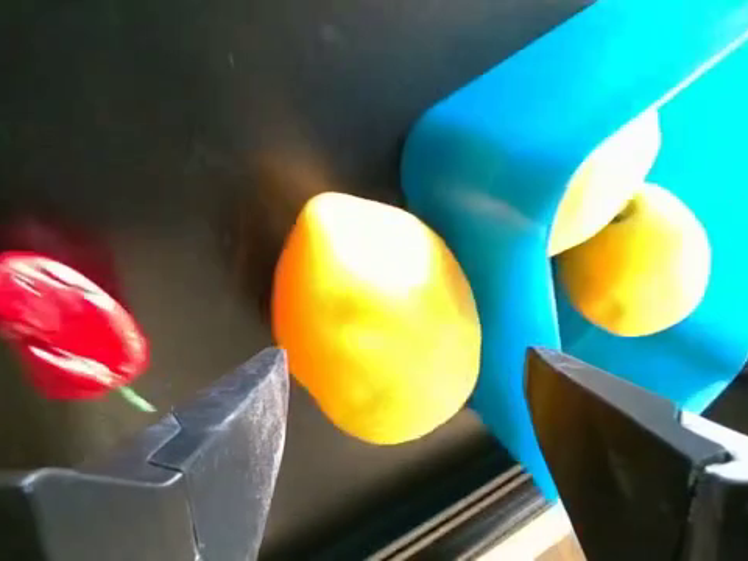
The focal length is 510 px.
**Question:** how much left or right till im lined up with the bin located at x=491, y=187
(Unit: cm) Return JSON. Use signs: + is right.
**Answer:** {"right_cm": 2.0}

